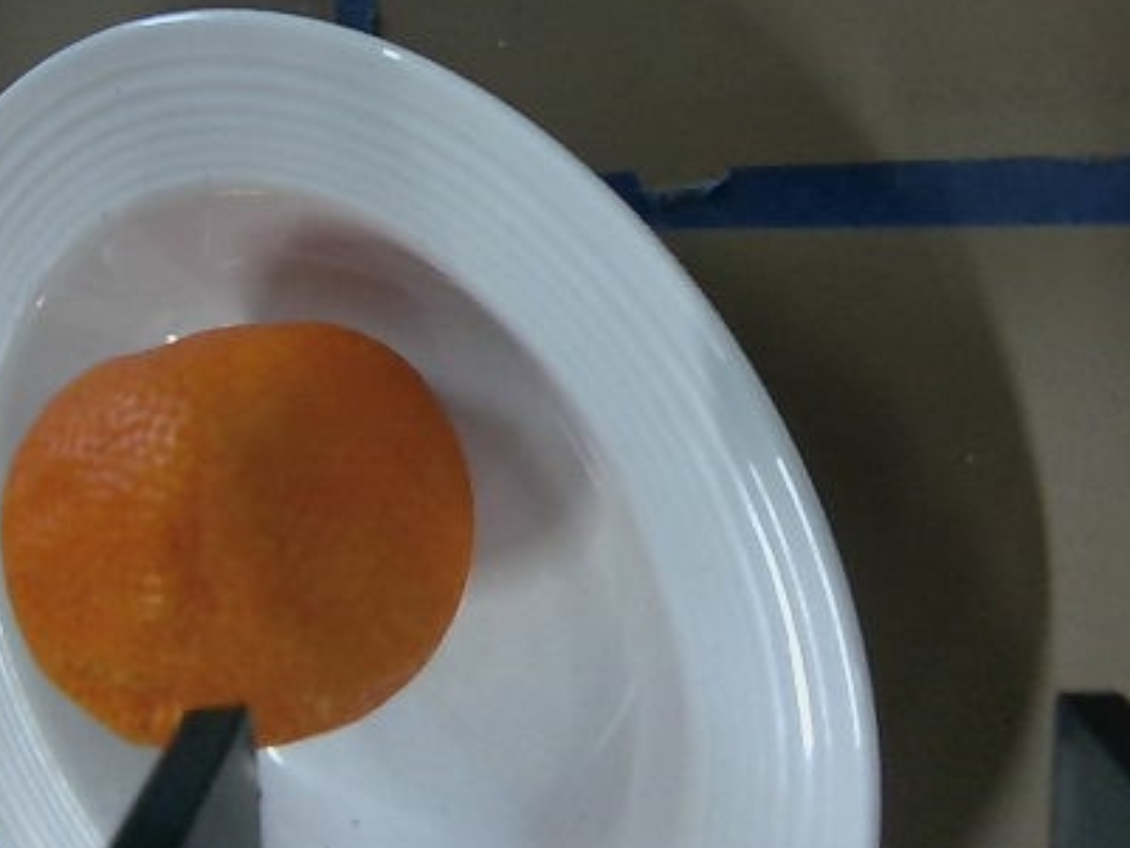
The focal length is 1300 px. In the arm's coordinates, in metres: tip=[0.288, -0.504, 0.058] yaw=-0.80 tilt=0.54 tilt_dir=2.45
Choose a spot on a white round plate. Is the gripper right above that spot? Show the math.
White round plate: pixel (629, 747)
Going straight down, the gripper lands at: (756, 628)
Offset right in the picture ≈ -0.031 m
Offset up in the picture ≈ -0.037 m
Picture right, in the arm's axes = (cos(yaw), sin(yaw)) = (cos(-0.80), sin(-0.80)) = (0.697, -0.717)
Picture up, in the arm's axes = (-sin(yaw), cos(yaw)) = (0.717, 0.697)
Move = offset right * picture right + offset up * picture up = -0.031 * (0.697, -0.717) + (-0.037) * (0.717, 0.697) = (-0.048, -0.004) m
Goal = tip + move = (0.288, -0.504) + (-0.048, -0.004) = (0.240, -0.508) m
Length of the move = sqrt((-0.048)^2 + (-0.004)^2) = 0.048 m
Lined up (within 0.02 m)? 0.048 >= 0.02, so no
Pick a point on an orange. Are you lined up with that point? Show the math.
Orange: pixel (240, 502)
Going straight down, the gripper lands at: (756, 628)
Offset right in the picture ≈ -0.066 m
Offset up in the picture ≈ 0.018 m
Picture right, in the arm's axes = (cos(yaw), sin(yaw)) = (cos(-0.80), sin(-0.80)) = (0.697, -0.717)
Picture up, in the arm's axes = (-sin(yaw), cos(yaw)) = (0.717, 0.697)
Move = offset right * picture right + offset up * picture up = -0.066 * (0.697, -0.717) + 0.018 * (0.717, 0.697) = (-0.033, 0.060) m
Goal = tip + move = (0.288, -0.504) + (-0.033, 0.060) = (0.255, -0.444) m
Length of the move = sqrt((-0.033)^2 + 0.060^2) = 0.068 m
Lined up (within 0.02 m)? 0.068 >= 0.02, so no
